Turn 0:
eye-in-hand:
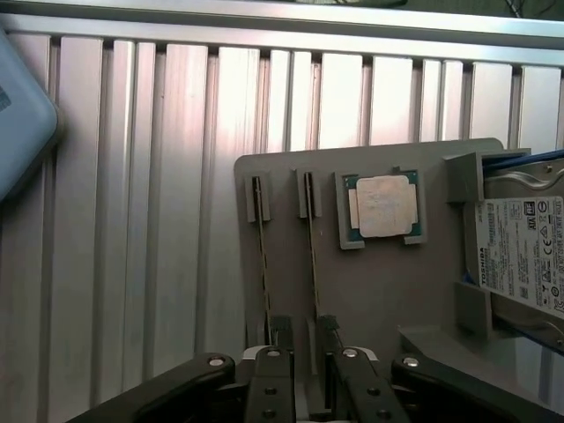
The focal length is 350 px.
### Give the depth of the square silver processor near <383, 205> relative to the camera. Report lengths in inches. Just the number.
9.8

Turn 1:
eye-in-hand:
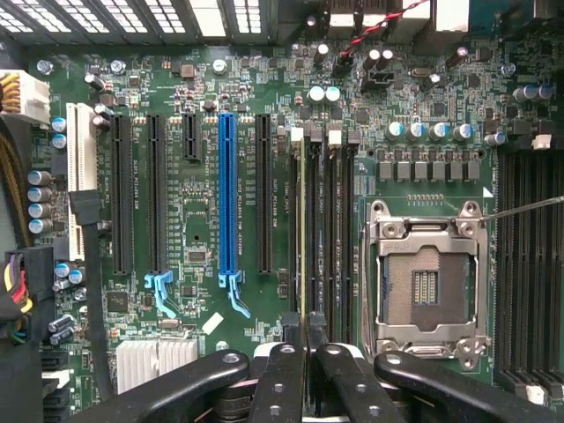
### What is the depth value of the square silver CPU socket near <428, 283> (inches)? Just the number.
8.2

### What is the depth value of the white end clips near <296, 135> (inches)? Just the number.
7.4

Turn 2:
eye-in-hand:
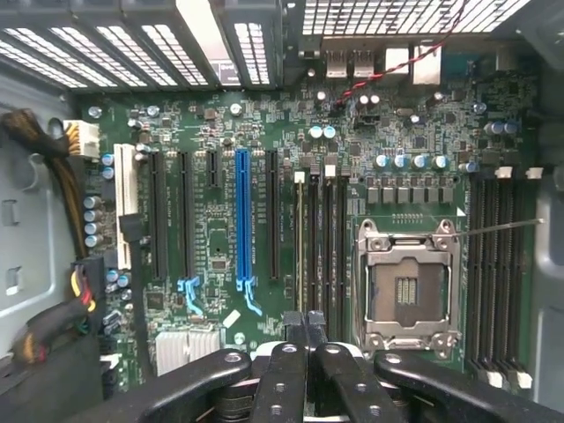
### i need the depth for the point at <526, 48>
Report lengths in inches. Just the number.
8.7

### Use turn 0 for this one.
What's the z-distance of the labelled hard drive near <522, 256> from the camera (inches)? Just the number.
7.8

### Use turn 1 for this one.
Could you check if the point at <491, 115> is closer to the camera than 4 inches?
No.

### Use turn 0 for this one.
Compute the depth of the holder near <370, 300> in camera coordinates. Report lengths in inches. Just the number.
10.3

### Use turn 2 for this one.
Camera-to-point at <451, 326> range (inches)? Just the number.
10.0

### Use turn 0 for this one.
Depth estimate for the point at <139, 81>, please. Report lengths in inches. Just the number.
10.4

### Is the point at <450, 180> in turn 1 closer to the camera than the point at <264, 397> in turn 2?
No.

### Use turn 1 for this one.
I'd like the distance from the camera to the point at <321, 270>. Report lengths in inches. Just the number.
8.2

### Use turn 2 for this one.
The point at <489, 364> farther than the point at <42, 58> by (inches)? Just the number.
2.5

